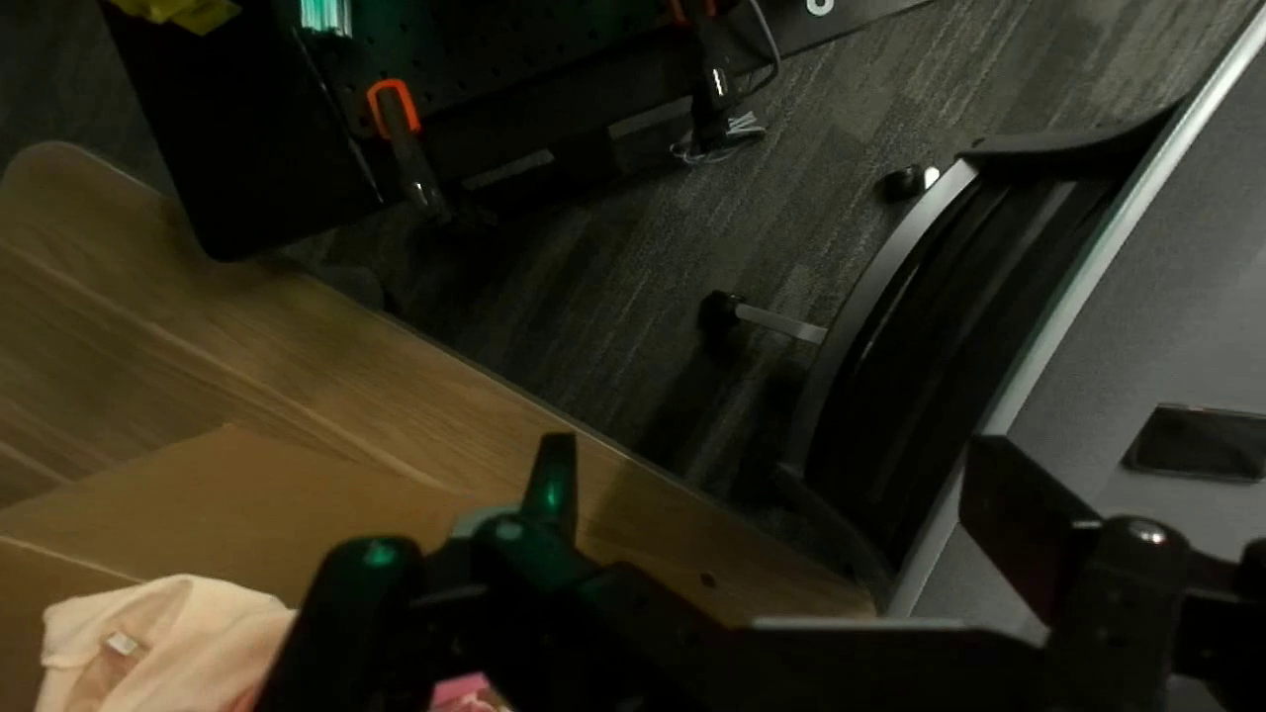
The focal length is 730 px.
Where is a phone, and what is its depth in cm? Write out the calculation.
Pixel: (1198, 441)
Edges: (1193, 476), (1200, 408)
Size in the image = sqrt((1200 - 1193)^2 + (476 - 408)^2) = 68 px
True size ≈ 7.6 cm
Depth = focal length * true size / size in the image = 730 * 7.6 / 68 = 81.6 cm
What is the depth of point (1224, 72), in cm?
27.0
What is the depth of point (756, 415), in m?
1.385
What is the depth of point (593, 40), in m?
0.524
